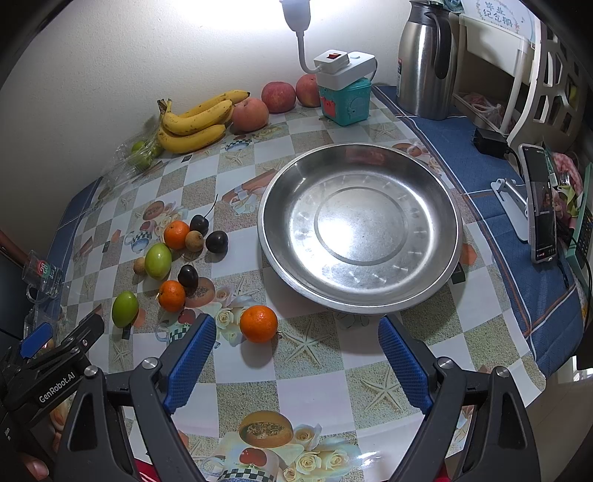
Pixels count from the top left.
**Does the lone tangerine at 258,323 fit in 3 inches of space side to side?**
yes

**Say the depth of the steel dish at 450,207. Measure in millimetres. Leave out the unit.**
219

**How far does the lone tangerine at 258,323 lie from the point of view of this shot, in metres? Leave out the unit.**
0.198

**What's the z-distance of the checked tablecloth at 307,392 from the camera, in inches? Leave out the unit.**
7.4

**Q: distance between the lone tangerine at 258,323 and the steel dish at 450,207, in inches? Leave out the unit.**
9.7

